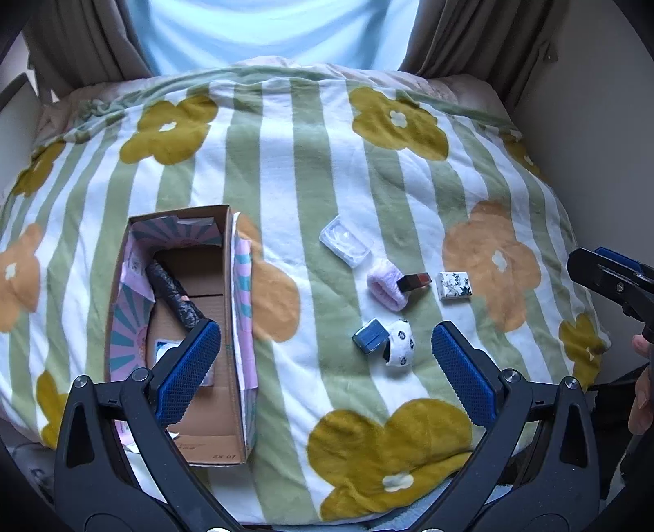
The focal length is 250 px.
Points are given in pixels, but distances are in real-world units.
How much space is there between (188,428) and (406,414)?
30.1 centimetres

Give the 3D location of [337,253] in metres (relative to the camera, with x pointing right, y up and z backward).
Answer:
(0.019, 0.013, -0.396)

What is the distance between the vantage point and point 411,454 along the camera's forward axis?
262 mm

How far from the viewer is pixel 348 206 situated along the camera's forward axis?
0.44 m

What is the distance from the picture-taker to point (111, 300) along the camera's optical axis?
0.21 metres

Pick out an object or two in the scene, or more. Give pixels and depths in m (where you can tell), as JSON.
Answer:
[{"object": "black roll", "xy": [174, 295], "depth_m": 0.301}, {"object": "wall", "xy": [593, 123]}, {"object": "clear plastic case", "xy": [346, 242]}, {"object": "small blue box", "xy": [370, 334], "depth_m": 0.316}, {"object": "white patterned box", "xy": [454, 285], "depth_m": 0.387}, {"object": "open cardboard box", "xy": [241, 368]}]

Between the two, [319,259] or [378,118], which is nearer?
[319,259]

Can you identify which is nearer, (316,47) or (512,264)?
(512,264)

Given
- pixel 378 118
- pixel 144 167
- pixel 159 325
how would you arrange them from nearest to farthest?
1. pixel 159 325
2. pixel 144 167
3. pixel 378 118

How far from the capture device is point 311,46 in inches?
27.79

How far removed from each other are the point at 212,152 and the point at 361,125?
331 millimetres

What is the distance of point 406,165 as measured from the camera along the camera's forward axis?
1.586ft

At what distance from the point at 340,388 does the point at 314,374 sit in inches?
1.63

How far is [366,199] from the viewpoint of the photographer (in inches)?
17.37

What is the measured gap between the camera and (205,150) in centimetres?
42.9

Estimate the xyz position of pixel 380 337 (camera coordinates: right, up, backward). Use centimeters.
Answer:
(7.4, -10.0, -31.7)

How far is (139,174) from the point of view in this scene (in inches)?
15.04

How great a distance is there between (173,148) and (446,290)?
1.950 feet
